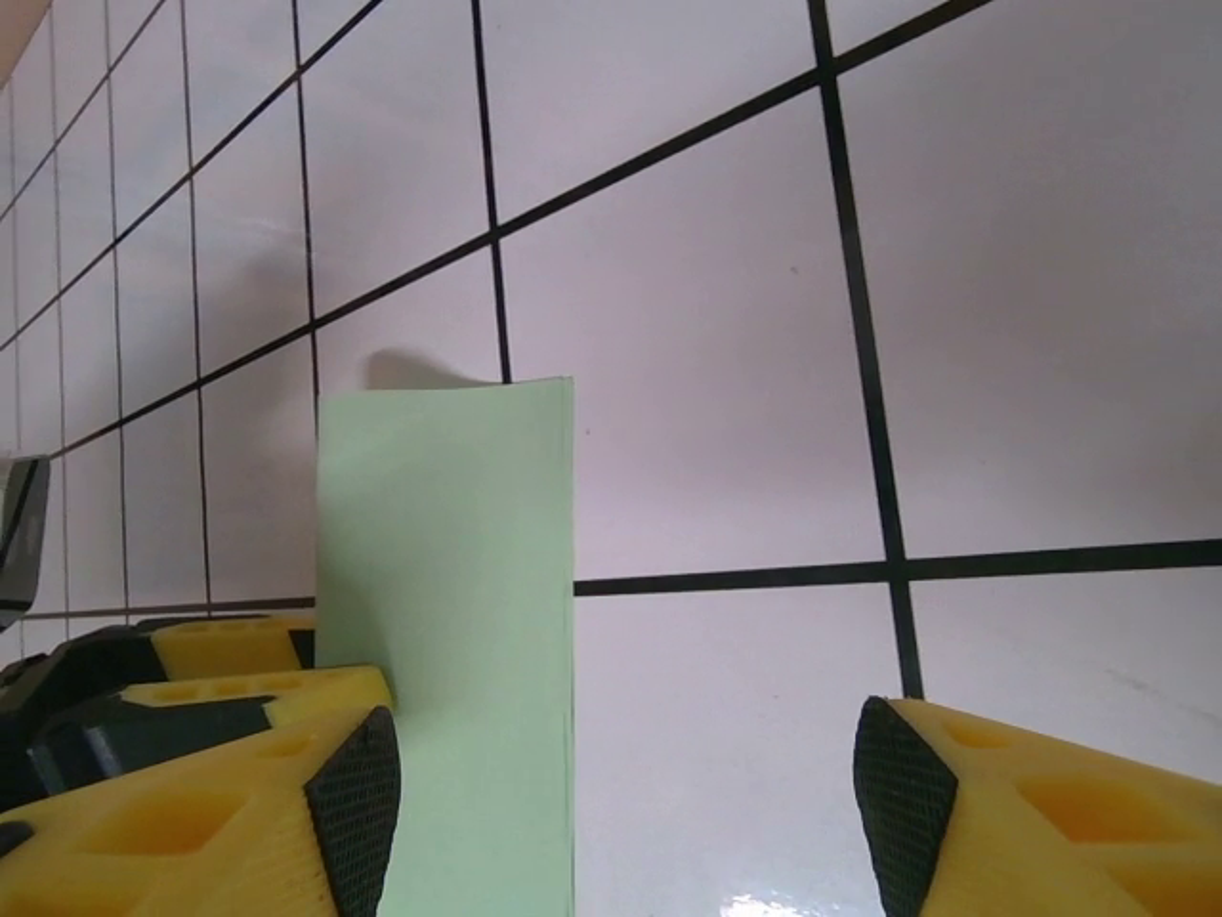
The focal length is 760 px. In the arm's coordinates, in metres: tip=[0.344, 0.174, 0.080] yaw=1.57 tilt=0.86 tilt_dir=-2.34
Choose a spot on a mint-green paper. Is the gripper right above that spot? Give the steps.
Mint-green paper: at (422, 568)
Spot straight below the gripper: (854, 665)
Offset right in the picture ≈ -0.134 m
Offset up in the picture ≈ 0.018 m
Picture right, in the arm's axes = (cos(yaw), sin(yaw)) = (cos(1.57), sin(1.57)) = (0.001, 1.000)
Picture up, in the arm's axes = (-sin(yaw), cos(yaw)) = (-1.000, 0.001)
Move = offset right · picture right + offset up · picture up = -0.134 · (0.001, 1.000) + 0.018 · (-1.000, 0.001) = (-0.018, -0.134) m
Goal = tip + move = (0.344, 0.174) + (-0.018, -0.134) = (0.326, 0.040) m
Distance to move = √((-0.018)² + (-0.134)²) = 0.135 m
Lined up (within 0.02 m)? 0.135 ≥ 0.02, so no
